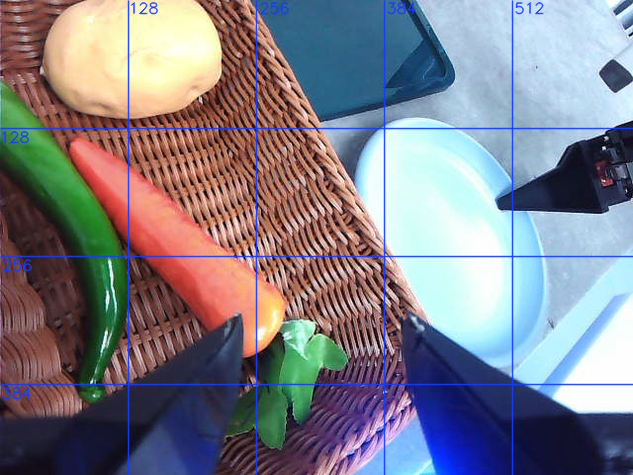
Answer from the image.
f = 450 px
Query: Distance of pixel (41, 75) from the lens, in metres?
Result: 0.246 metres
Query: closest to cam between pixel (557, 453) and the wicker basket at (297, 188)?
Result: pixel (557, 453)
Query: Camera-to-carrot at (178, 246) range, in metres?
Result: 0.223 metres
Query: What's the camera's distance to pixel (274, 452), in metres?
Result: 0.067 metres
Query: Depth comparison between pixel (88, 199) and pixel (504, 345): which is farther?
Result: pixel (504, 345)
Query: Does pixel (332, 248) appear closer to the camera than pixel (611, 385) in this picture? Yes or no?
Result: yes
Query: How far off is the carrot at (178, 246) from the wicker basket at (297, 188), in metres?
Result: 0.083 metres
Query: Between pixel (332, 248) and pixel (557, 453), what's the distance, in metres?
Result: 0.220 metres
